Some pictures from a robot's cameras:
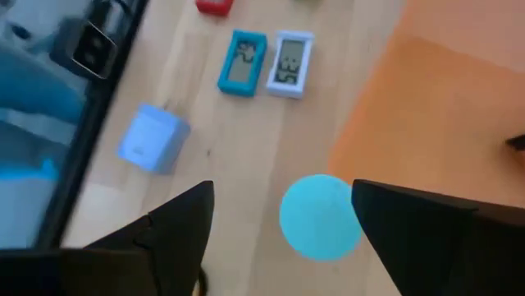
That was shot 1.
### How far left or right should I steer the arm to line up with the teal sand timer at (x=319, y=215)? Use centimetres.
That's 2.1cm to the right.

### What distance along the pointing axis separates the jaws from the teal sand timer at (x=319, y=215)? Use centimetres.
It's 2.3cm.

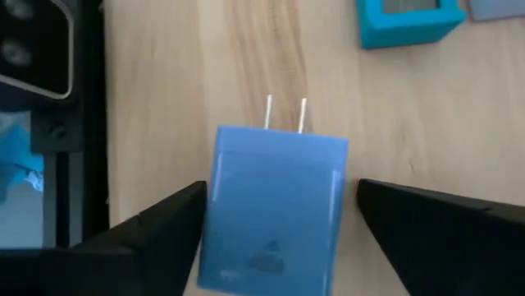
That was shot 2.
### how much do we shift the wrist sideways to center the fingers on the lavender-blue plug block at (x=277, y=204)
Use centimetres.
Estimate: 0.5cm to the left.

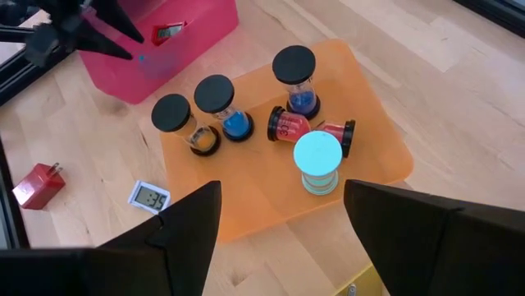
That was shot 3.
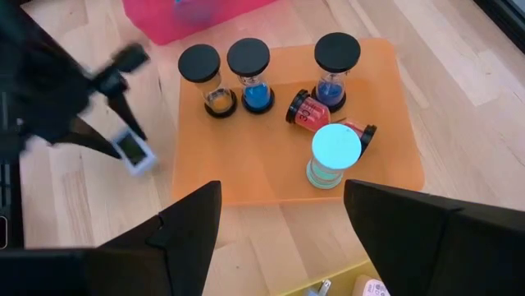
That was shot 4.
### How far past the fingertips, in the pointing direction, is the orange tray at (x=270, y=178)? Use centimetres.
The orange tray at (x=270, y=178) is 20.7cm ahead.

